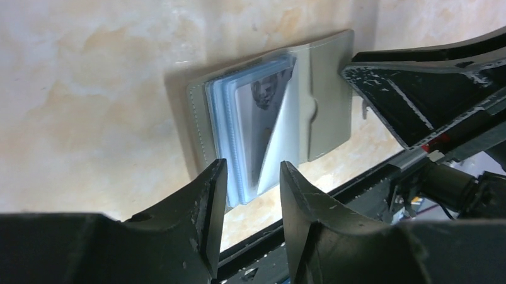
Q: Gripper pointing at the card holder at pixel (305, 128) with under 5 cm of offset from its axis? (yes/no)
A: No
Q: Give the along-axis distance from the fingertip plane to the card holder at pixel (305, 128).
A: 6.9 cm along the approach axis.
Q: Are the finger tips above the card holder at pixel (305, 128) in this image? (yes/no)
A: No.
